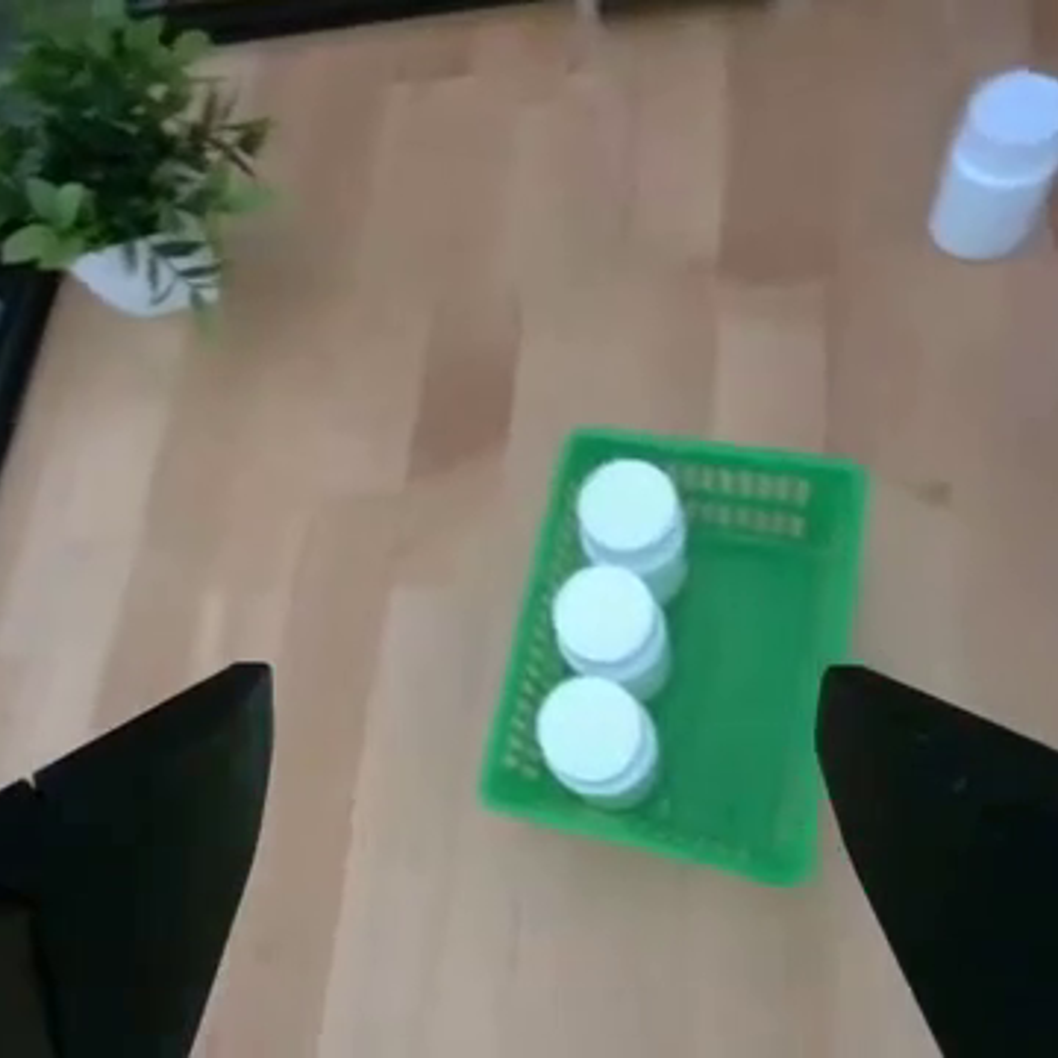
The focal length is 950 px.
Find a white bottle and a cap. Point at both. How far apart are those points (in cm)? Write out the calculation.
White bottle: at (1015, 127), depth ~ 36.3 cm
Cap: at (603, 601), depth ~ 33.8 cm
Gap in the image plane ~ 24.4 cm
Depth gap = 36.3 - 33.8 = 2.5 cm
Distance = sqrt(gap in the image plane**2 + depth gap**2) = sqrt(24.4**2 + 2.5**2) = 24.5 cm
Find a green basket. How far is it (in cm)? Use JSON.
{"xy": [759, 615], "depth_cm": 39.1}
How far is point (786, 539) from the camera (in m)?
0.391
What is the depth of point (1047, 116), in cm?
35.9
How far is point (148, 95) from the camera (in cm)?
45.1
